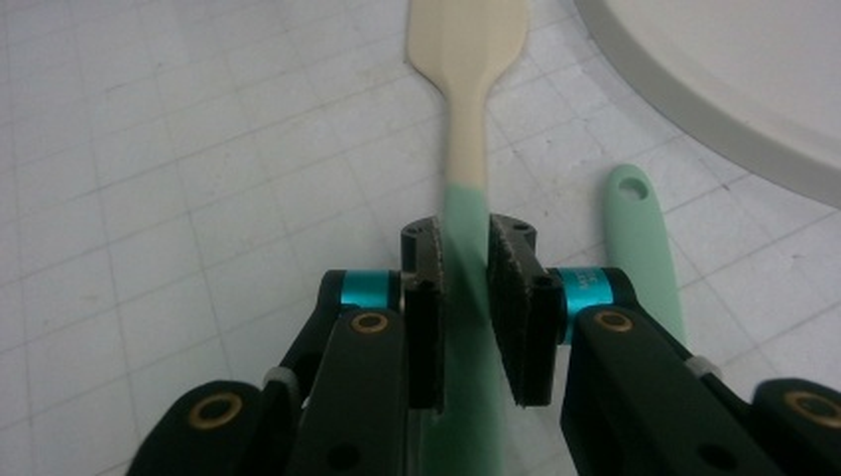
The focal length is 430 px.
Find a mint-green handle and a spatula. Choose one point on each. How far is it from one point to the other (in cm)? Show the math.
Mint-green handle: at (635, 227), depth: about 11.1 cm
Spatula: at (465, 32), depth: about 14.6 cm
Gap across the image: about 7.8 cm
Depth gap = 14.6 - 11.1 = 3.5 cm
Total distance = sqrt(gap across the image^2 + depth gap^2) = sqrt(7.8^2 + 3.5^2) = 8.5 cm
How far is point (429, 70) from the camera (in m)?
0.142
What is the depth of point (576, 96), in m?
0.137
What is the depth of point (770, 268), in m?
0.111
